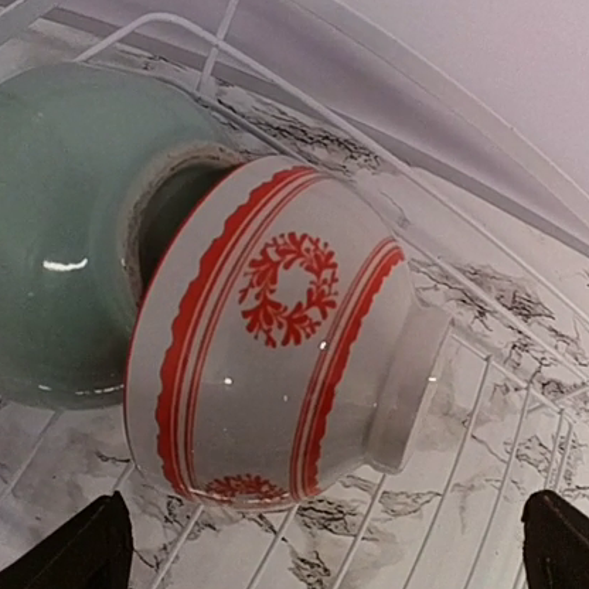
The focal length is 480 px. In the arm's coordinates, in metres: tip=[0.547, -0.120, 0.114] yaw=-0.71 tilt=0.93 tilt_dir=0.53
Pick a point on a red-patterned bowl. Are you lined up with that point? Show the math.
Red-patterned bowl: pixel (286, 346)
Spot straight below the gripper: (282, 519)
Error right in the image: about -0.011 m
Error up in the image: about 0.038 m
Image right, in the arm's axes = (cos(yaw), sin(yaw)) = (cos(-0.71), sin(-0.71)) = (0.758, -0.652)
Image up, in the arm's axes = (-sin(yaw), cos(yaw)) = (0.652, 0.758)
Move = error right * image right + error up * image up = -0.011 * (0.758, -0.652) + 0.038 * (0.652, 0.758) = (0.016, 0.036) m
Goal = tip + move = (0.547, -0.120) + (0.016, 0.036) = (0.563, -0.084) m
Distance to move = sqrt(0.016^2 + 0.036^2) = 0.039 m
Lined up (within 0.02 m)? 0.039 >= 0.02, so no
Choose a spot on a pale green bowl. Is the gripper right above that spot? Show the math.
Pale green bowl: pixel (65, 180)
Spot straight below the gripper: (282, 519)
Error right in the image: about -0.066 m
Error up in the image: about 0.072 m
Image right, in the arm's axes = (cos(yaw), sin(yaw)) = (cos(-0.71), sin(-0.71)) = (0.758, -0.652)
Image up, in the arm's axes = (-sin(yaw), cos(yaw)) = (0.652, 0.758)
Move = error right * image right + error up * image up = -0.066 * (0.758, -0.652) + 0.072 * (0.652, 0.758) = (-0.003, 0.098) m
Goal = tip + move = (0.547, -0.120) + (-0.003, 0.098) = (0.544, -0.022) m
Distance to move = sqrt((-0.003)^2 + 0.098^2) = 0.098 m
Lined up (within 0.02 m)? 0.098 >= 0.02, so no
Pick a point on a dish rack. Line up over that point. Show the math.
Dish rack: pixel (387, 43)
Spot straight below the gripper: (282, 519)
Error right in the image: about 0.018 m
Error up in the image: about 0.141 m
Image right, in the arm's axes = (cos(yaw), sin(yaw)) = (cos(-0.71), sin(-0.71)) = (0.758, -0.652)
Image up, in the arm's axes = (-sin(yaw), cos(yaw)) = (0.652, 0.758)
Move = error right * image right + error up * image up = 0.018 * (0.758, -0.652) + 0.141 * (0.652, 0.758) = (0.106, 0.095) m
Goal = tip + move = (0.547, -0.120) + (0.106, 0.095) = (0.653, -0.025) m
Distance to move = sqrt(0.106^2 + 0.095^2) = 0.142 m
Lined up before moving (within 0.02 m)? 0.142 >= 0.02, so no
